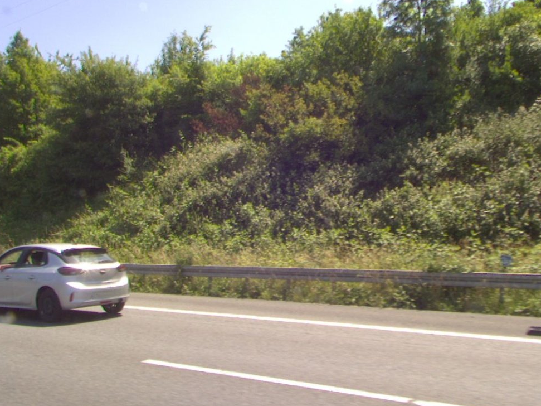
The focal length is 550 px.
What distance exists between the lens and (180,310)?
1195cm

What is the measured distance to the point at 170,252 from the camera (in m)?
19.4

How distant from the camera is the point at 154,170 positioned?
26738mm

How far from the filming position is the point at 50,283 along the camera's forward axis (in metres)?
10.2

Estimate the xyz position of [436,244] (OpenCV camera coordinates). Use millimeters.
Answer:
(4793, 1148, 15652)

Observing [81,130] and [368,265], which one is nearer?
[368,265]

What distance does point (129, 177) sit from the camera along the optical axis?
88.0ft

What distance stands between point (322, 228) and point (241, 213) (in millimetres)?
3486

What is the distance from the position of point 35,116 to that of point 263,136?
18.4 metres

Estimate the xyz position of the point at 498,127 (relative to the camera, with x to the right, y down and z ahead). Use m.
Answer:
(7.80, -2.46, 18.76)

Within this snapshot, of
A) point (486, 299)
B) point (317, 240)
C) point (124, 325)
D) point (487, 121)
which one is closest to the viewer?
point (124, 325)

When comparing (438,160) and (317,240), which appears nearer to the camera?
(317,240)

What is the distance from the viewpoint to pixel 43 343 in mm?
8009

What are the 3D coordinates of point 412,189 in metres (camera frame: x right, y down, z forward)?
(4.65, -0.42, 17.91)

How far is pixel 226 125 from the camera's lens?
90.8ft

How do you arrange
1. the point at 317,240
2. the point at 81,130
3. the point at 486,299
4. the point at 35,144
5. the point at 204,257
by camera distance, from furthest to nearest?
the point at 35,144 > the point at 81,130 > the point at 204,257 > the point at 317,240 > the point at 486,299

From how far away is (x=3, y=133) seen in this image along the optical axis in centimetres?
3761

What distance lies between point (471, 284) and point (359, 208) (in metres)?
7.81

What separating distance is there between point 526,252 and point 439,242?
10.8 ft

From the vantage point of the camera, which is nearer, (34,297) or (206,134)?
(34,297)

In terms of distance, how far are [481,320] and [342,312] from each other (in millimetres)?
2755

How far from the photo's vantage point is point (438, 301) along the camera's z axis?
39.2 feet

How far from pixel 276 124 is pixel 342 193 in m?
5.81
